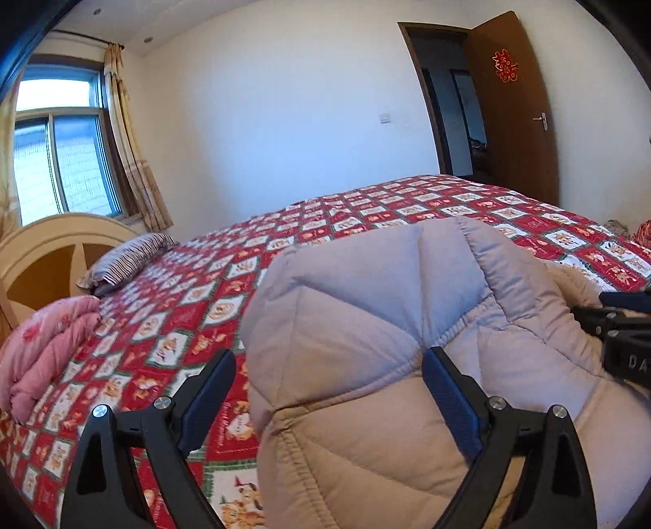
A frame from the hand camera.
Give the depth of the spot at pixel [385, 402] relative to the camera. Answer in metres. 0.090 metres.
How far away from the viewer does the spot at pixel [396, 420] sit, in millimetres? 80 millimetres.
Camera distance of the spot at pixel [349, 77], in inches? 63.0 inches.
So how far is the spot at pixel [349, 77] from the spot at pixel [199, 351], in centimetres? 224.6 centimetres.
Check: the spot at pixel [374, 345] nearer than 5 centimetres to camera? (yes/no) No.
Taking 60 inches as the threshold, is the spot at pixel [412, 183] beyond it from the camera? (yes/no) No.
